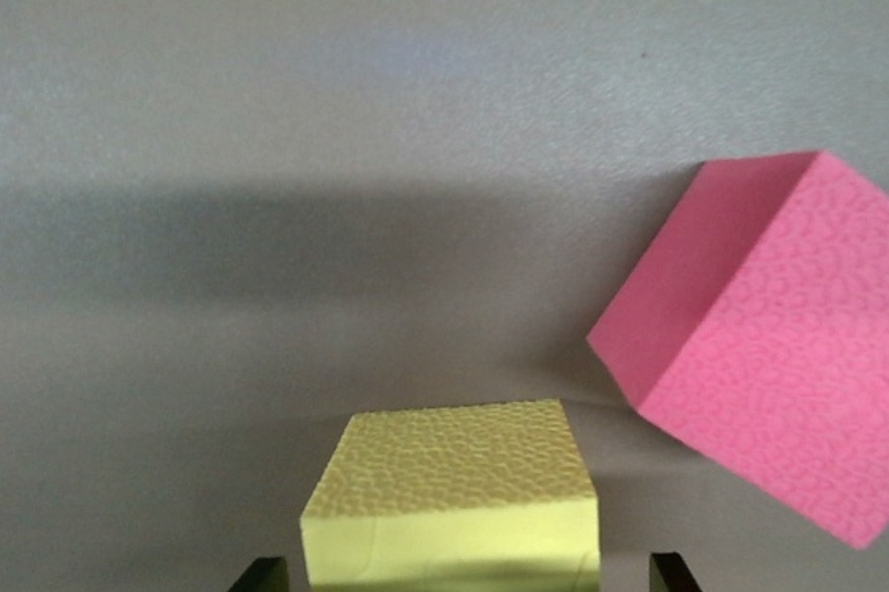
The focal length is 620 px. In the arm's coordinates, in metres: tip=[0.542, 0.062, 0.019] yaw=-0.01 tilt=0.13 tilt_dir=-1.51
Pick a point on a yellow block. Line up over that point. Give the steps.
Yellow block: pixel (452, 569)
Going straight down, the gripper lands at: (470, 562)
Gap right in the image ≈ -0.002 m
Gap up in the image ≈ 0.022 m
Image right, in the arm's axes = (cos(yaw), sin(yaw)) = (cos(-0.01), sin(-0.01)) = (1.000, -0.010)
Image up, in the arm's axes = (-sin(yaw), cos(yaw)) = (0.010, 1.000)
Move = gap right × image right + gap up × image up = -0.002 × (1.000, -0.010) + 0.022 × (0.010, 1.000) = (-0.002, 0.022) m
New position = tip + move = (0.542, 0.062) + (-0.002, 0.022) = (0.540, 0.084) m
Distance to move = √((-0.002)² + 0.022²) = 0.022 m
Already lined up (within 0.02 m)? 0.022 ≥ 0.02, so no
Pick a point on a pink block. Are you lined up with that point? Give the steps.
Pink block: pixel (808, 345)
Going straight down, the gripper lands at: (470, 562)
Gap right in the image ≈ 0.066 m
Gap up in the image ≈ 0.069 m
Image right, in the arm's axes = (cos(yaw), sin(yaw)) = (cos(-0.01), sin(-0.01)) = (1.000, -0.010)
Image up, in the arm's axes = (-sin(yaw), cos(yaw)) = (0.010, 1.000)
Move = gap right × image right + gap up × image up = 0.066 × (1.000, -0.010) + 0.069 × (0.010, 1.000) = (0.067, 0.068) m
New position = tip + move = (0.542, 0.062) + (0.067, 0.068) = (0.609, 0.130) m
Distance to move = √(0.067² + 0.068²) = 0.095 m
Lined up (within 0.02 m)? 0.095 ≥ 0.02, so no
